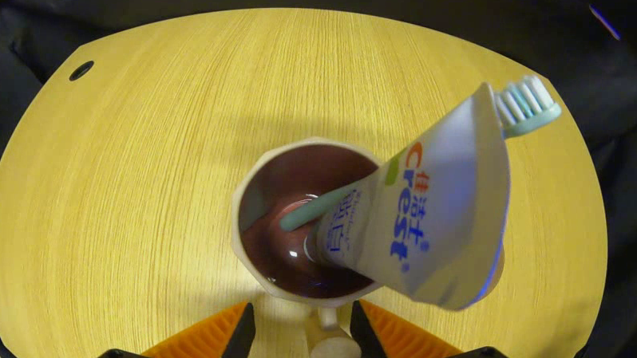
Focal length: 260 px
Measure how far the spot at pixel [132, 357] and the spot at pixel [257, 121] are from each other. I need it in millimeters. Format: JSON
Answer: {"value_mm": 271}
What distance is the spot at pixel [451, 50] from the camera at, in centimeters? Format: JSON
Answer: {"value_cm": 38.1}
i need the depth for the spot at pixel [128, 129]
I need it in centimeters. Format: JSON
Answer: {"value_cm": 26.0}
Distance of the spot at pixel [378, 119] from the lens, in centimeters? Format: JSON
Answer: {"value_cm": 29.8}
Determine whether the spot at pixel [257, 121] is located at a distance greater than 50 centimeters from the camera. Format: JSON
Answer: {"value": false}
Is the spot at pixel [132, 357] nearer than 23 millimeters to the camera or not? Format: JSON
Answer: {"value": false}
